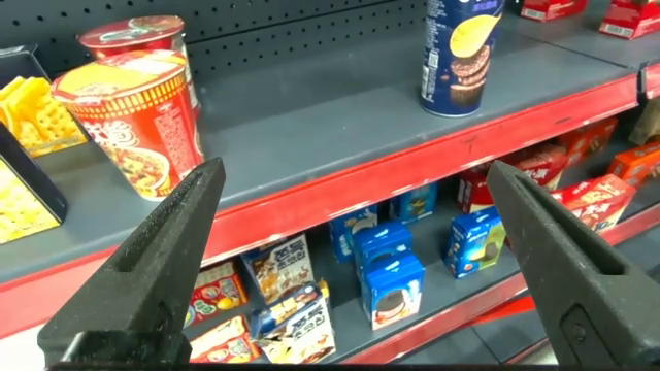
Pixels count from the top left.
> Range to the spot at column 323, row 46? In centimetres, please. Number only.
51.6
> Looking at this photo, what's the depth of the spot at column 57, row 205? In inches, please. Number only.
10.8
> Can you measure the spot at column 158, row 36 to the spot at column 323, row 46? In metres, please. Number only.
0.262
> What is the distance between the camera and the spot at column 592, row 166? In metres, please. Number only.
0.856
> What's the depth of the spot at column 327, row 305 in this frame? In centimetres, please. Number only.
51.1
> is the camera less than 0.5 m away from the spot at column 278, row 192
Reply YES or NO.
YES
